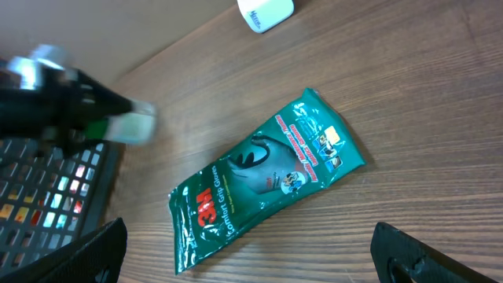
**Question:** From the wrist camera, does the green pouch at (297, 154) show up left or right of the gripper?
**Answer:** right

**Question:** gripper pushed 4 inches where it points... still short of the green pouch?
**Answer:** yes

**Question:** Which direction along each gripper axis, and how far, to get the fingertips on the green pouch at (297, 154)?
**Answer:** right: 2.3 inches; down: 3.1 inches; forward: 8.4 inches

